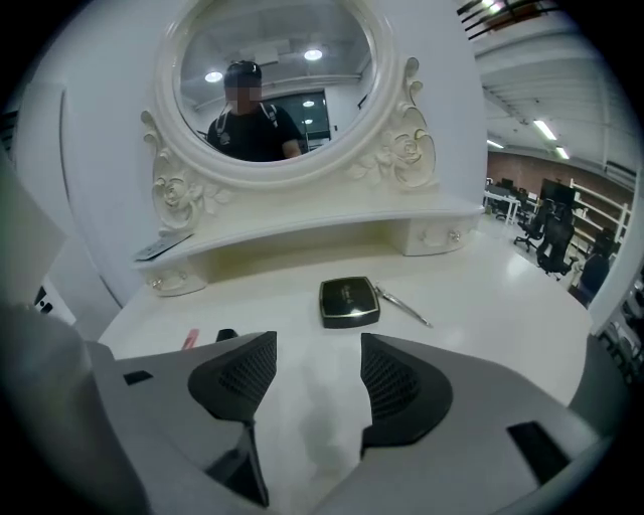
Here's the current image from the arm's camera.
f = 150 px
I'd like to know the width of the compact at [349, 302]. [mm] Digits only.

67

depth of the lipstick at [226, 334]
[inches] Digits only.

5.6

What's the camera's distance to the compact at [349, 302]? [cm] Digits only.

16.5

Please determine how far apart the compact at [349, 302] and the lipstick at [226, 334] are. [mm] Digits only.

141

